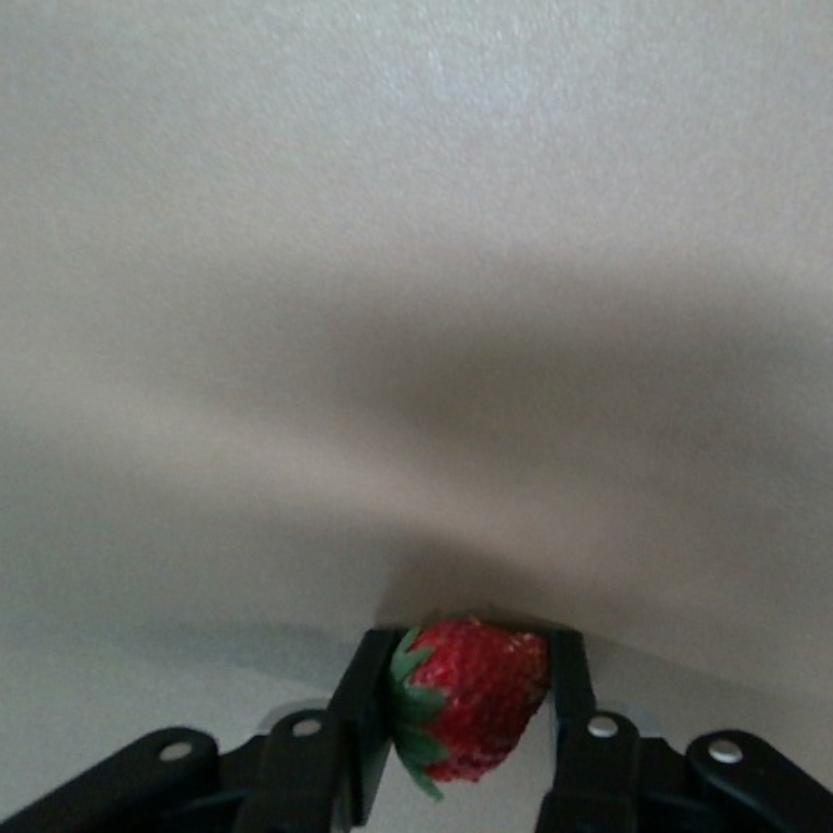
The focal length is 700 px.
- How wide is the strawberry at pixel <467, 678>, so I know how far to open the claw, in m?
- 0.030 m.
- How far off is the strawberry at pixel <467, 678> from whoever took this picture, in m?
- 0.133 m.
